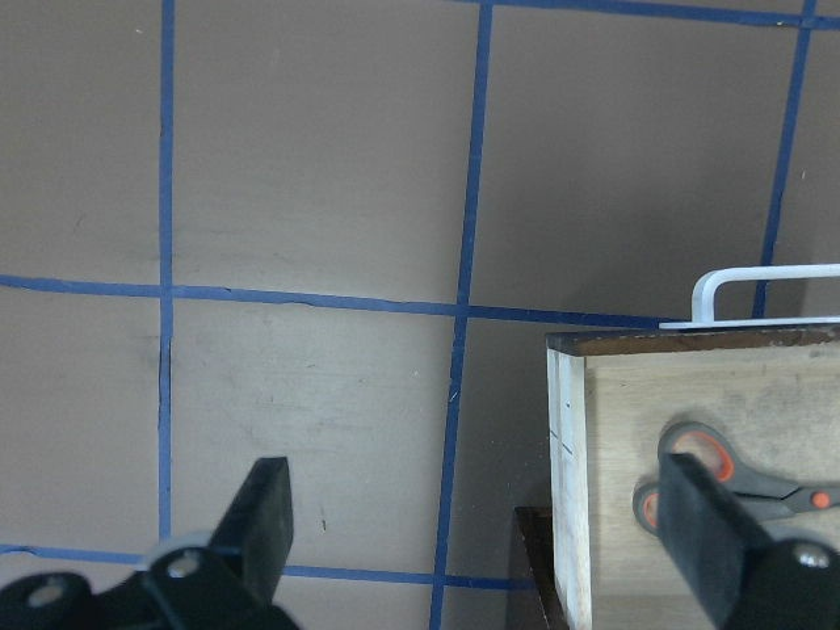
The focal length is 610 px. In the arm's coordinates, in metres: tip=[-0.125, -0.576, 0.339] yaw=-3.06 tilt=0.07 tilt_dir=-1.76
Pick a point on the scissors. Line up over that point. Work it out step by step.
Scissors: at (771, 498)
Going straight down, the gripper lands at: (447, 302)
Offset right in the image ~ 0.205 m
Offset up in the image ~ -0.116 m
Image right, in the arm's axes = (cos(yaw), sin(yaw)) = (cos(-3.06), sin(-3.06)) = (-0.997, -0.082)
Image up, in the arm's axes = (-sin(yaw), cos(yaw)) = (0.082, -0.997)
Move = offset right * image right + offset up * image up = 0.205 * (-0.997, -0.082) + (-0.116) * (0.082, -0.997) = (-0.214, 0.099) m
New position = tip + move = (-0.125, -0.576) + (-0.214, 0.099) = (-0.339, -0.477) m
Length of the move = sqrt((-0.214)**2 + 0.099**2) = 0.236 m
Lined up before moving (within 0.02 m)? 0.236 >= 0.02, so no
